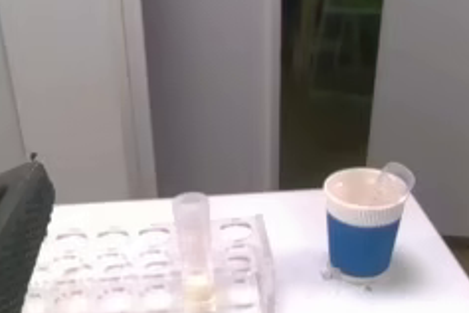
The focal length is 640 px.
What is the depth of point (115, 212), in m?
0.734
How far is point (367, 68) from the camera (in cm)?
289.4
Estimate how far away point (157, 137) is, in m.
1.458
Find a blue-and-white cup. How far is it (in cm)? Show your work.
Pixel: (369, 193)
Edge pixels: (368, 168), (375, 275)
Span in pixels = √((375 − 368)² + (275 − 168)²) = 107 px
True span ≈ 10.2 cm
Distance from the camera = focal length × true span ÷ span in pixels = 640 × 10.2 ÷ 107 = 61.0 cm
